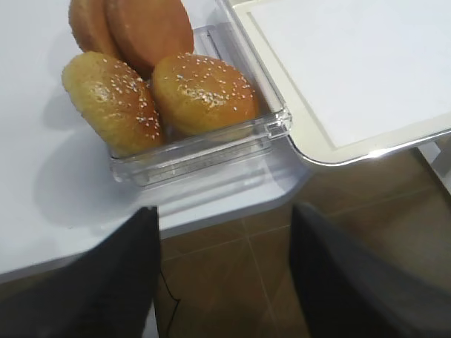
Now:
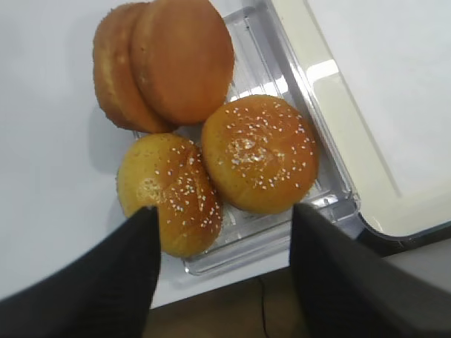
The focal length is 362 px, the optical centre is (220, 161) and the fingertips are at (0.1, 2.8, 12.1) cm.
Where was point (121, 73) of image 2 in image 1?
out of view
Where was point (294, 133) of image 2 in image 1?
[237, 78]
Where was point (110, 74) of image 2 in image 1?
out of view
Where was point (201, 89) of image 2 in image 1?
[161, 42]
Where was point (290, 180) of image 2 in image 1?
[229, 102]
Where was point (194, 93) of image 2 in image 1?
[154, 42]
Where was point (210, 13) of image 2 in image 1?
[178, 4]
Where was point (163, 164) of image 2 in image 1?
[112, 60]
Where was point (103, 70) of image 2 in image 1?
out of view
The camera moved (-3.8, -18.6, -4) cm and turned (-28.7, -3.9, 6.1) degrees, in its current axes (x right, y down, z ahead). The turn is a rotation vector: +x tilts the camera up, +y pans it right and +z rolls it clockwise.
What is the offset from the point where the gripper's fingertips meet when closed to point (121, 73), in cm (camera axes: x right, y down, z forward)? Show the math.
Match in image 1: out of view, so can't triangulate
Estimated depth ~ 24.1 cm
Right of the camera = (x - centre x) * depth / focal length = (121 - 220) * 24.1 / 362 = -6.6 cm
Down from the camera = (y - centre y) * depth / focal length = (73 - 161) * 24.1 / 362 = -5.9 cm
Offset = (right, down, depth) - fingertips = (-6.6, -5.9, 24.1) - (0.1, 2.8, 12.1) = (-6.7, -8.7, 12.0) cm
Would closing now pinch that exact spot? no
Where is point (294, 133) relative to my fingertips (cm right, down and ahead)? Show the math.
Match in image 1: (237, 78)
Lens distortion: small
Corrected for the turn = (237, 78) rotated by (28.7, 3.9, -6.1) degrees = (248, -165)
Shift in y = -165 - 133 = -298 px
Pixels from centre = -165 - 161 = -326 px
Depth = (focal length * move down - pixels from centre * move ahead) / shift = (362 * (-18.6) - (-326) * (-4)) / (-298) = (-6733.2 - 1304) / (-298) = -8037.2 / (-298) = 27.0 cm
Right of the camera = (x - centre x) * depth / focal length = (294 - 220) * 27.0 / 362 = 5.5 cm
Down from the camera = (y - centre y) * depth / focal length = (133 - 161) * 27.0 / 362 = -2.1 cm
Offset = (right, down, depth) - fingertips = (5.5, -2.1, 27.0) - (0.1, 2.8, 12.1) = (5.4, -4.9, 14.9) cm
Would closing now pinch that exact spot? no
